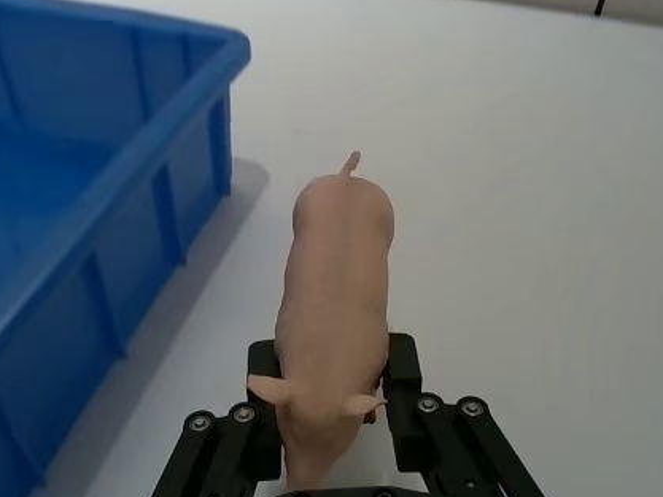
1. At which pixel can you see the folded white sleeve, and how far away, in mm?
Not in this picture.
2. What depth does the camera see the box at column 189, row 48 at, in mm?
256
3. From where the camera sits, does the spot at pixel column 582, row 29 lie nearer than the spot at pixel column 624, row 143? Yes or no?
No.
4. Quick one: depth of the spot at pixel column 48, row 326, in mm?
168
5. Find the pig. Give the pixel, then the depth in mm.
column 336, row 269, 169 mm
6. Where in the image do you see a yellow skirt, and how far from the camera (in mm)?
Yellow skirt not visible.
